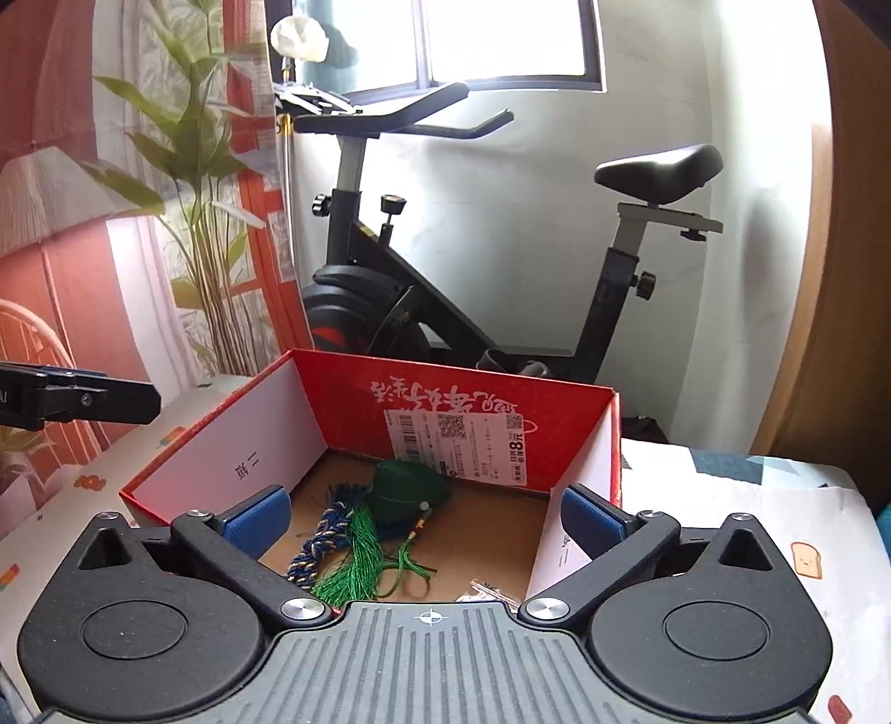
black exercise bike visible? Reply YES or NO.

YES

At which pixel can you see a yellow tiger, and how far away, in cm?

This photo doesn't show any yellow tiger.

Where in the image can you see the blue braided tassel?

(318, 543)

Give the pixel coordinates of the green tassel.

(357, 563)

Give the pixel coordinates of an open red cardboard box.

(346, 407)

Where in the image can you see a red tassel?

This photo doesn't show any red tassel.

